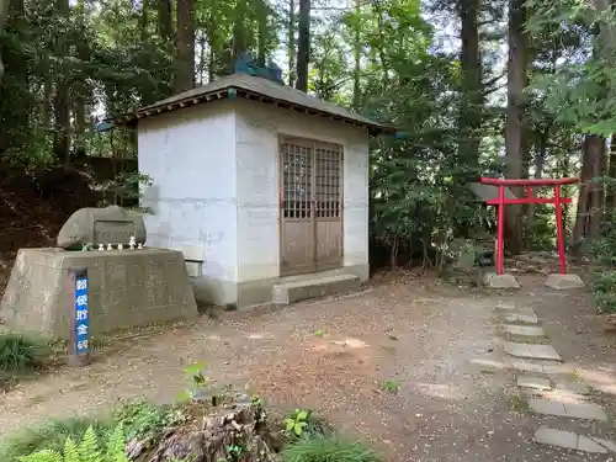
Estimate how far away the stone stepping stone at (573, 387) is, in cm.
383.2
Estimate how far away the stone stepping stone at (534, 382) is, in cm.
390.6
